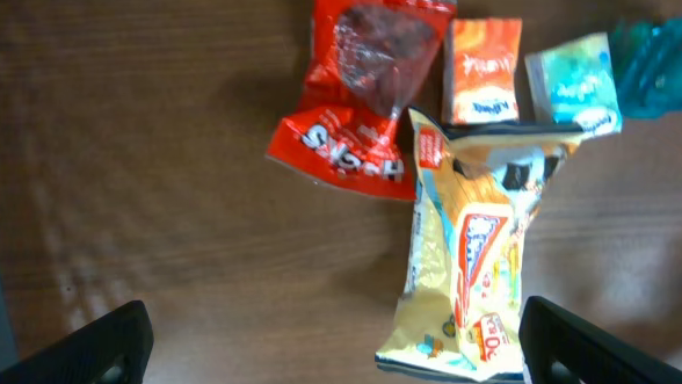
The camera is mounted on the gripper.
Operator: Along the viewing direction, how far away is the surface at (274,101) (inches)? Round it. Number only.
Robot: 12
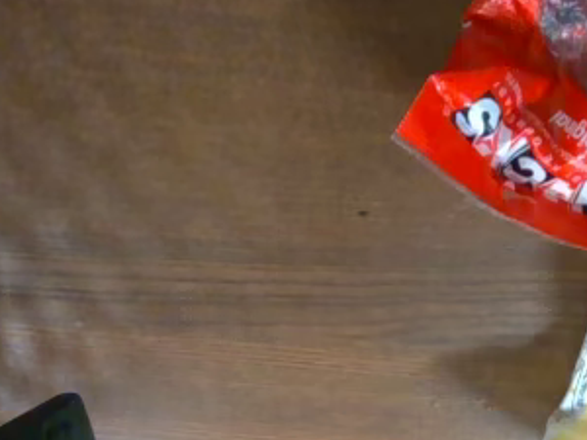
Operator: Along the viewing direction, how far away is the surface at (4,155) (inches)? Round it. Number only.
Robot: 12
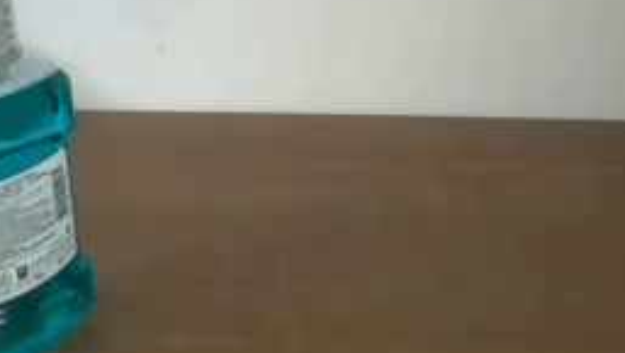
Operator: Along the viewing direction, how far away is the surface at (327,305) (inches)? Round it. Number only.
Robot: 16
